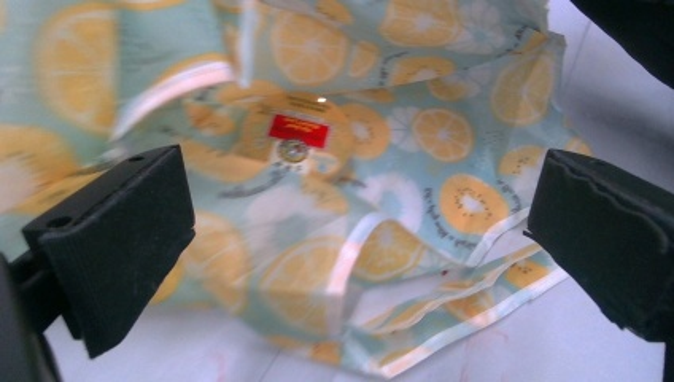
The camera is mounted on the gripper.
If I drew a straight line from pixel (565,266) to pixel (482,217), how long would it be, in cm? Best guess: 16.3 cm.
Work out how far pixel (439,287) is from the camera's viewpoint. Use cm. Roughly 20.4 cm from the viewpoint.
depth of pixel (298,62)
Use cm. It's 21.6 cm away.
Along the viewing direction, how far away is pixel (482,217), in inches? Maybe 9.2 in.
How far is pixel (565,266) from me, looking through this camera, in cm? About 7.7 cm from the camera.
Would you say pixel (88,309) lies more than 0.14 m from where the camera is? Nope.
